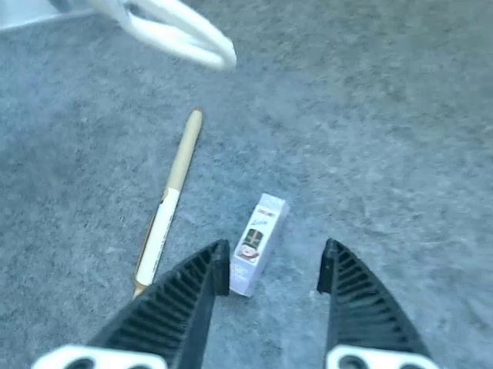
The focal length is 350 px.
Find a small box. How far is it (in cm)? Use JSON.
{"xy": [259, 238], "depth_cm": 20.3}
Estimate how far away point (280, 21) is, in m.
0.284
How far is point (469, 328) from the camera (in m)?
0.174
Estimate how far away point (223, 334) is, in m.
0.204
